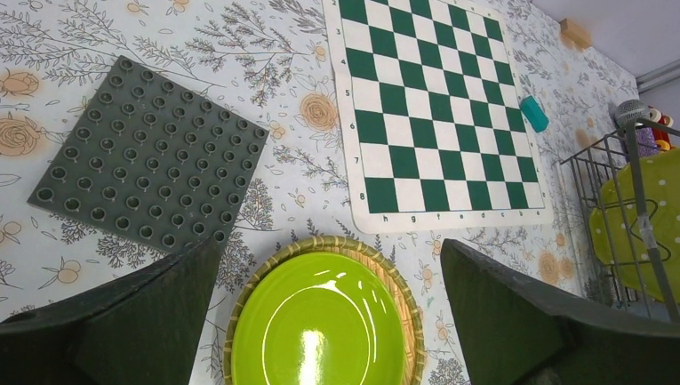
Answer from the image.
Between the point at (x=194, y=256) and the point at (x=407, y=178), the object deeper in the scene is the point at (x=407, y=178).
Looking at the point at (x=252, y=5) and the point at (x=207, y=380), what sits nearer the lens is the point at (x=207, y=380).
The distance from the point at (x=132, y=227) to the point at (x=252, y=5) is 24.0 cm.
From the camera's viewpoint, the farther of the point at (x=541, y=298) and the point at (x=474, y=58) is the point at (x=474, y=58).
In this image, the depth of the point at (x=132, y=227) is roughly 25.9 cm.
